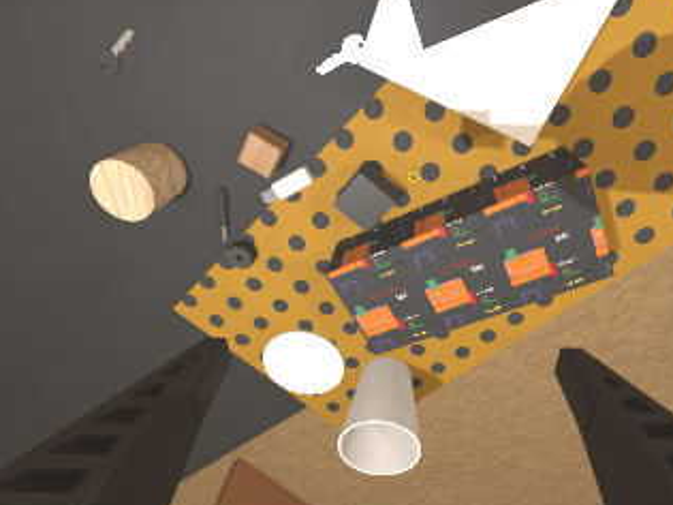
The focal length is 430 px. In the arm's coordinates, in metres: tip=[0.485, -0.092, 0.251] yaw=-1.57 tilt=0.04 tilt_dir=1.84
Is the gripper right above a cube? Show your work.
Cube: at (366, 197)
Spot straight below the gripper: (413, 130)
Offset right in the picture: about -0.038 m
Offset up in the picture: about -0.050 m
Picture right, in the arm's axes = (cos(yaw), sin(yaw)) = (cos(-1.57), sin(-1.57)) = (0.001, -1.000)
Picture up, in the arm's axes = (-sin(yaw), cos(yaw)) = (1.000, 0.001)
Move = offset right * picture right + offset up * picture up = -0.038 * (0.001, -1.000) + (-0.050) * (1.000, 0.001) = (-0.050, 0.038) m
Goal = tip + move = (0.485, -0.092) + (-0.050, 0.038) = (0.435, -0.054) m
Distance to move = sqrt((-0.050)^2 + 0.038^2) = 0.063 m
Lined up (within 0.02 m)? 0.063 >= 0.02, so no
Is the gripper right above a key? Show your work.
Key: at (345, 54)
Spot straight below the gripper: (413, 130)
Offset right in the picture: about -0.059 m
Offset up in the picture: about 0.058 m
Picture right, in the arm's axes = (cos(yaw), sin(yaw)) = (cos(-1.57), sin(-1.57)) = (0.001, -1.000)
Picture up, in the arm's axes = (-sin(yaw), cos(yaw)) = (1.000, 0.001)
Move = offset right * picture right + offset up * picture up = -0.059 * (0.001, -1.000) + 0.058 * (1.000, 0.001) = (0.058, 0.059) m
Goal = tip + move = (0.485, -0.092) + (0.058, 0.059) = (0.543, -0.033) m
Distance to move = sqrt(0.058^2 + 0.059^2) = 0.083 m
Lined up (within 0.02 m)? 0.083 >= 0.02, so no
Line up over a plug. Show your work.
Plug: at (289, 185)
Spot straight below the gripper: (413, 130)
Offset right in the picture: about -0.114 m
Offset up in the picture: about -0.051 m
Picture right, in the arm's axes = (cos(yaw), sin(yaw)) = (cos(-1.57), sin(-1.57)) = (0.001, -1.000)
Picture up, in the arm's axes = (-sin(yaw), cos(yaw)) = (1.000, 0.001)
Move = offset right * picture right + offset up * picture up = -0.114 * (0.001, -1.000) + (-0.051) * (1.000, 0.001) = (-0.051, 0.114) m
Goal = tip + move = (0.485, -0.092) + (-0.051, 0.114) = (0.434, 0.022) m
Distance to move = sqrt((-0.051)^2 + 0.114^2) = 0.125 m
Lined up to begin with (within 0.02 m)? 0.125 >= 0.02, so no
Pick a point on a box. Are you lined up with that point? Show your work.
Box: at (475, 253)
Spot straight below the gripper: (413, 130)
Offset right in the picture: about 0.060 m
Offset up in the picture: about -0.085 m
Picture right, in the arm's axes = (cos(yaw), sin(yaw)) = (cos(-1.57), sin(-1.57)) = (0.001, -1.000)
Picture up, in the arm's axes = (-sin(yaw), cos(yaw)) = (1.000, 0.001)
Move = offset right * picture right + offset up * picture up = 0.060 * (0.001, -1.000) + (-0.085) * (1.000, 0.001) = (-0.085, -0.060) m
Goal = tip + move = (0.485, -0.092) + (-0.085, -0.060) = (0.400, -0.152) m
Distance to move = sqrt((-0.085)^2 + (-0.060)^2) = 0.104 m
Lined up (within 0.02 m)? 0.104 >= 0.02, so no
